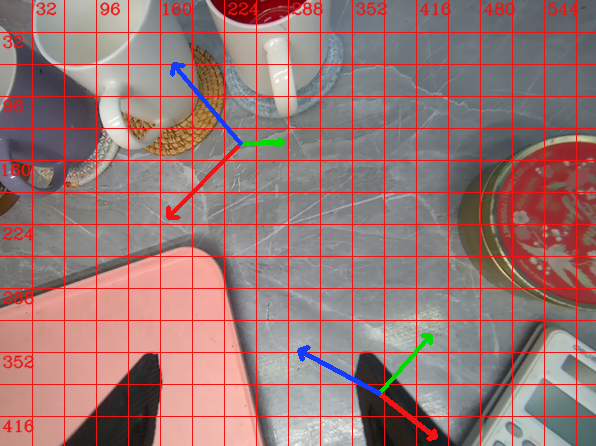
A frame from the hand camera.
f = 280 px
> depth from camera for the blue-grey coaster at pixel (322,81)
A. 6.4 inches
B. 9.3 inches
B
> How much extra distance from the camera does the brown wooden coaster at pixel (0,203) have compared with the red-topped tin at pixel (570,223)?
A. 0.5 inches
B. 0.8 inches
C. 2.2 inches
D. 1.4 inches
C
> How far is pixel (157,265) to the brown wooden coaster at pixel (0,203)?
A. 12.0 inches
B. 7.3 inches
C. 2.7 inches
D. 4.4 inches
B
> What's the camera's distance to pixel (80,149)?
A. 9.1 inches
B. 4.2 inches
A
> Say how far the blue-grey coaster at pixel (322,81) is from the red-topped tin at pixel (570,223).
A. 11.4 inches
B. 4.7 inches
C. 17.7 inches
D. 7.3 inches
D
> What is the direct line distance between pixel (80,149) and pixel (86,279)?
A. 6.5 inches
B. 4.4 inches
B
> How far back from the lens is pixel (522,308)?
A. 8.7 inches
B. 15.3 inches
A
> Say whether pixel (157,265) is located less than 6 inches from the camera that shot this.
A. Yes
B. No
B
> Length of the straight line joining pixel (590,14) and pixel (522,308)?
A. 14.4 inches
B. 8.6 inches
B
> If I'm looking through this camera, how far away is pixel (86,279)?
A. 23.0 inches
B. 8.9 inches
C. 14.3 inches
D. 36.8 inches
B
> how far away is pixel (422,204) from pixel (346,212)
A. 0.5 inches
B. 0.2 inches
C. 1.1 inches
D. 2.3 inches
D
